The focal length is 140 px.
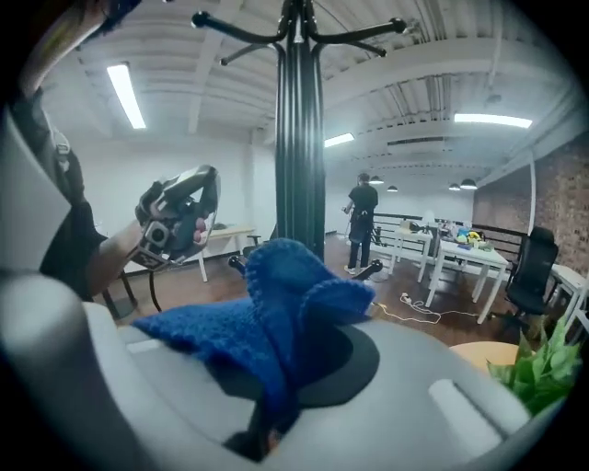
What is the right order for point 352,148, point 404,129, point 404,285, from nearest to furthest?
point 404,285 < point 404,129 < point 352,148

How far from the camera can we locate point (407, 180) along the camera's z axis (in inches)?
197.93

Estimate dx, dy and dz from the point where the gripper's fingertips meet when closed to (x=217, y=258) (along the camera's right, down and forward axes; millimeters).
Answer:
(-1849, 568, 2833)

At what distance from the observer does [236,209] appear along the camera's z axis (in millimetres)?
3041

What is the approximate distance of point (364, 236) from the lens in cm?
212.7

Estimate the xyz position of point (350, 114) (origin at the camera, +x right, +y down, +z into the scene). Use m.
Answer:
(1.069, -2.399, 2.225)

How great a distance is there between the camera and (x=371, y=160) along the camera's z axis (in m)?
4.848

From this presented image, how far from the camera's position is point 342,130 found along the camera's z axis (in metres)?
2.913

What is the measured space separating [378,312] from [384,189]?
20.830 feet

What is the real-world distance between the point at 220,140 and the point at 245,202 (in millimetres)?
1540

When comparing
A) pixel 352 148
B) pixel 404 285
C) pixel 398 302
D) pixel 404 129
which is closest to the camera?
pixel 398 302

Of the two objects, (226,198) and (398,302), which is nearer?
(398,302)

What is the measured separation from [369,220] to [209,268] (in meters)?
3.073

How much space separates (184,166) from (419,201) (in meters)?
7.998

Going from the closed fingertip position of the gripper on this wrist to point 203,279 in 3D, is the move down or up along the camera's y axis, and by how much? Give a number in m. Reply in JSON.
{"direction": "down", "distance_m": 0.720}

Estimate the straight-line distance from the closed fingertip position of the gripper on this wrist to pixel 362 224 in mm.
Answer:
2224

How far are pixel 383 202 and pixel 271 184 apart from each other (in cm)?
552.6

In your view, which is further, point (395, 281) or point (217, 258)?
point (217, 258)

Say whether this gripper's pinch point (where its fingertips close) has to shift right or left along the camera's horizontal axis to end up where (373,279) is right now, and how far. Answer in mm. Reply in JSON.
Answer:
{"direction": "right", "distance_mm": 1266}

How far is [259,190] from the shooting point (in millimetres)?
3346

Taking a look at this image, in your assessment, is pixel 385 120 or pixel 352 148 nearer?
pixel 385 120

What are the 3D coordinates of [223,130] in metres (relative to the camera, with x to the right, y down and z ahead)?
(-1.641, -2.254, 2.440)

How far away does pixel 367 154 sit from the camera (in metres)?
4.304

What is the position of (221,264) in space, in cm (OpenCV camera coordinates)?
(-160.4, 67.9, 267.2)

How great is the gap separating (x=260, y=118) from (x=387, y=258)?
422.4cm

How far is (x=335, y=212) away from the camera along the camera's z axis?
520.4 cm

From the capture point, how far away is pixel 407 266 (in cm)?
238.2
